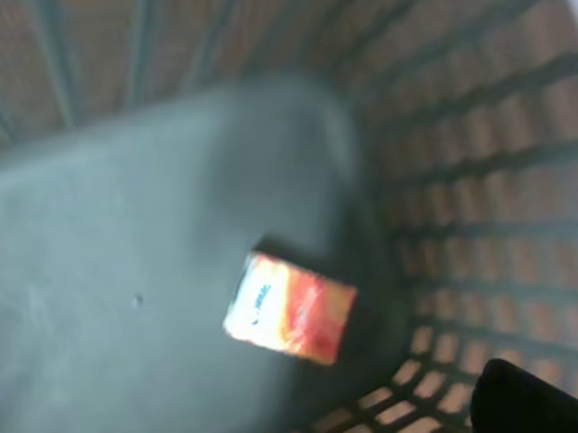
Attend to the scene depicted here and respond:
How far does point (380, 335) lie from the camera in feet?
1.185

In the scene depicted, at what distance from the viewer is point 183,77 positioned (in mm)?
285

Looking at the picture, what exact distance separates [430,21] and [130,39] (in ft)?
0.481

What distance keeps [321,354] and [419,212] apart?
0.110 meters

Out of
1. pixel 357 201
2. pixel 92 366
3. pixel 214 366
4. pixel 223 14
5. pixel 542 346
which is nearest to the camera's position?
pixel 223 14

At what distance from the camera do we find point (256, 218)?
1.112 ft

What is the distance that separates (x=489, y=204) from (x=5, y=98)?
0.251 m

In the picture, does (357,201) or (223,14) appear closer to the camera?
(223,14)

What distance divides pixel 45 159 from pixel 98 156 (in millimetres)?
32

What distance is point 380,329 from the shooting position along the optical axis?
362mm

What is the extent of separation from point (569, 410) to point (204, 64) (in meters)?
0.249

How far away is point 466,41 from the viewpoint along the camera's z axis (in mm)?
248

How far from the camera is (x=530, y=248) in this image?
0.868ft

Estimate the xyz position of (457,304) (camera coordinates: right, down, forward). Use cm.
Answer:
(10.1, 5.4, 32.4)

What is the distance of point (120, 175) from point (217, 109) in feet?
0.250

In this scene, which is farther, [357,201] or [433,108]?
[357,201]

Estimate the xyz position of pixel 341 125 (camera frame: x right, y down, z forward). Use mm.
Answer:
(36, -64, 359)

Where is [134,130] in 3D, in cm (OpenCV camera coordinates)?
(-9.8, -5.5, 30.9)

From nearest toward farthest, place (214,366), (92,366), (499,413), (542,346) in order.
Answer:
(499,413), (542,346), (92,366), (214,366)

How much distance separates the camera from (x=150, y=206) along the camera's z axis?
0.315 metres

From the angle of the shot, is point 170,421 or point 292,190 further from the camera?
point 292,190

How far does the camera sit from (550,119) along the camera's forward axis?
0.757ft

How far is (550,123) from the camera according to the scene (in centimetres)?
23.2
